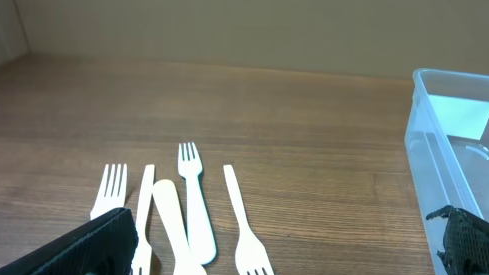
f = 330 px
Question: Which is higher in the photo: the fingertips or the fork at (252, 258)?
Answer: In the photo, the fingertips appear higher than the fork at (252, 258).

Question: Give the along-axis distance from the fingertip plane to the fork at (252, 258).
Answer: 11.6 centimeters or so.

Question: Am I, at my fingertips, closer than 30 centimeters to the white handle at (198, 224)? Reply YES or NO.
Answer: YES.

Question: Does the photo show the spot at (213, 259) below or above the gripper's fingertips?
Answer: The spot at (213, 259) appears below the gripper's fingertips in the photo.

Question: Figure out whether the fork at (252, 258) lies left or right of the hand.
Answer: The answer is left.

